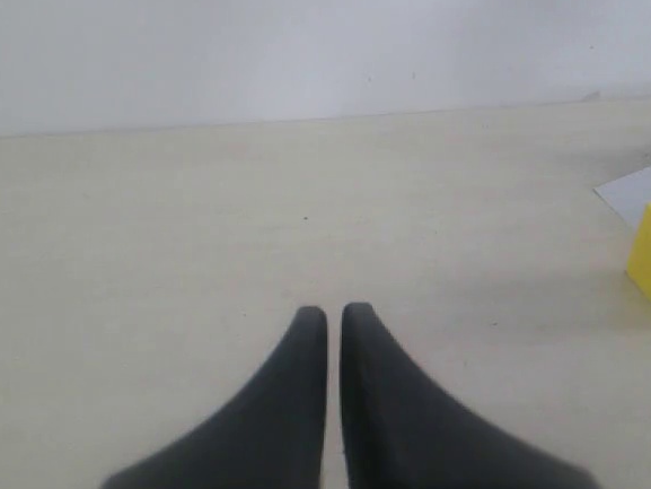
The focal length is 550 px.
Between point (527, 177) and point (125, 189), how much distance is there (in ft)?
1.289

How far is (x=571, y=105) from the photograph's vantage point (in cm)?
69.2

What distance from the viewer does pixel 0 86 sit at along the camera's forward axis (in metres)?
0.638

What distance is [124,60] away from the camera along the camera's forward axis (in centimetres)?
63.0

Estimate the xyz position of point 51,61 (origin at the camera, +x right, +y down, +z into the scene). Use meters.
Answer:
(-0.307, -0.205, 0.625)

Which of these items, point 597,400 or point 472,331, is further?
point 472,331

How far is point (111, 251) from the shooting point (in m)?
0.459

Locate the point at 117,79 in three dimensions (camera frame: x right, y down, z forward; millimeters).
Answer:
(-240, -191, 643)

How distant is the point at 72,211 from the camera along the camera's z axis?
1.673ft

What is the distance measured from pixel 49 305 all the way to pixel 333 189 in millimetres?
260

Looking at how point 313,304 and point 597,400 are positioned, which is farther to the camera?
point 313,304

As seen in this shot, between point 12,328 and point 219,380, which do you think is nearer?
point 219,380

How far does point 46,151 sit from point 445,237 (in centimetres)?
43.8

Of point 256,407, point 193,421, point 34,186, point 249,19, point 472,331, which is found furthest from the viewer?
point 249,19

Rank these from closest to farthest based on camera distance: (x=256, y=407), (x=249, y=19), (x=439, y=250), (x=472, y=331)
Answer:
(x=256, y=407) → (x=472, y=331) → (x=439, y=250) → (x=249, y=19)

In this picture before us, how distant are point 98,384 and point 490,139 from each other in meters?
0.467

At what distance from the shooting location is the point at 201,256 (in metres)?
0.450

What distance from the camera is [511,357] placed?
1.177 feet

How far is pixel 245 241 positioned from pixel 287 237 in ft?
0.115

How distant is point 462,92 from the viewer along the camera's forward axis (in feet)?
2.202

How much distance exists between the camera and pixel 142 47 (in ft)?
2.043

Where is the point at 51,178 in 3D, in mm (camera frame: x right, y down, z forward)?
(-273, -66, 560)

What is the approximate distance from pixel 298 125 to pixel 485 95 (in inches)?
9.22
